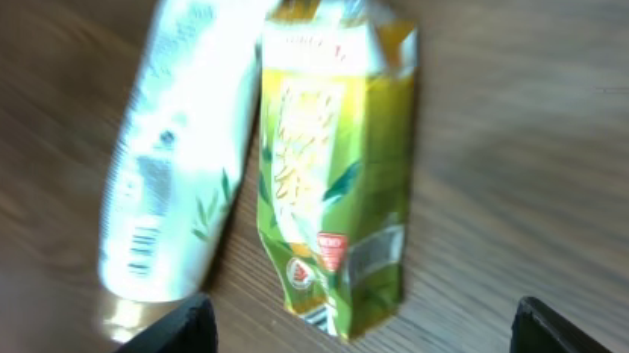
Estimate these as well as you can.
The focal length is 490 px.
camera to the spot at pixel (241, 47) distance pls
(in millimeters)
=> 229 millimeters
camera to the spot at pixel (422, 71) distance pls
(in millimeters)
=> 208 millimeters
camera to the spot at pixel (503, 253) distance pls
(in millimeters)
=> 203 millimeters
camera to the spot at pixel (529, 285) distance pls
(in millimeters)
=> 200 millimeters
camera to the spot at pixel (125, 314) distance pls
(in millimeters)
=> 262 millimeters
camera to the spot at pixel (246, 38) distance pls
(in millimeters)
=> 227 millimeters
